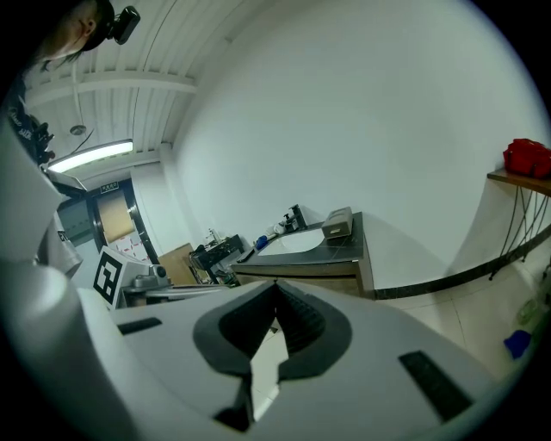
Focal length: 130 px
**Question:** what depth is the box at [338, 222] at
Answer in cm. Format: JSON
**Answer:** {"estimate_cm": 51.4}

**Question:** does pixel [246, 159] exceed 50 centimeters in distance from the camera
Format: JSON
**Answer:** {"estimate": true}

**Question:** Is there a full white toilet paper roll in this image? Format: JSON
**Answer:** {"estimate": false}

